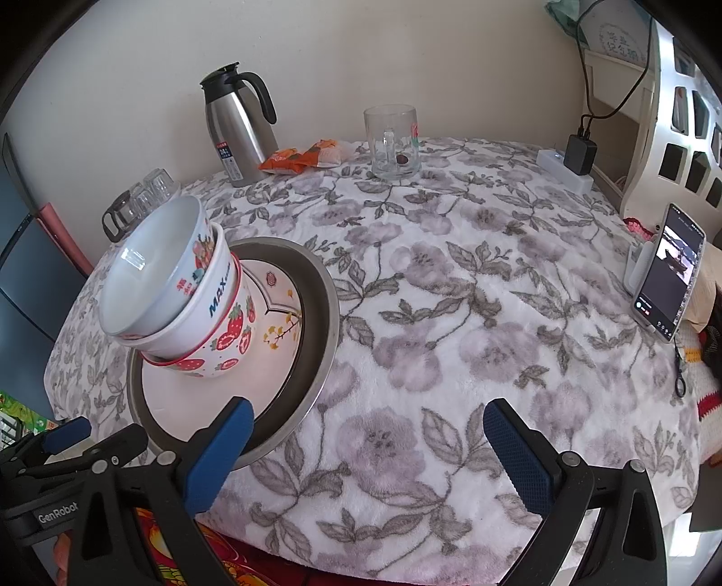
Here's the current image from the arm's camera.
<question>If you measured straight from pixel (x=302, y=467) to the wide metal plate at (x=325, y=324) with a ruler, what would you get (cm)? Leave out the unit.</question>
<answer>12</answer>
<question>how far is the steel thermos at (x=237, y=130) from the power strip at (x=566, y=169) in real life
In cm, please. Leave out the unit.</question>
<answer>60</answer>
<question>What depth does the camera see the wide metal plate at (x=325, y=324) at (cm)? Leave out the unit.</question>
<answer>20</answer>
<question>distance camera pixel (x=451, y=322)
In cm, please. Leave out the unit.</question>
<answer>25</answer>
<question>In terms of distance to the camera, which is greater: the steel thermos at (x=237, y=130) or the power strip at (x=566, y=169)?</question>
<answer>steel thermos</answer>
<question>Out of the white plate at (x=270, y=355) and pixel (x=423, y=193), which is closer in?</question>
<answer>white plate at (x=270, y=355)</answer>
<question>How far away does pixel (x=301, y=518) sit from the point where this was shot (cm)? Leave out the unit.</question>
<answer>17</answer>
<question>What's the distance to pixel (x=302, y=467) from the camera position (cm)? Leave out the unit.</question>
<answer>20</answer>
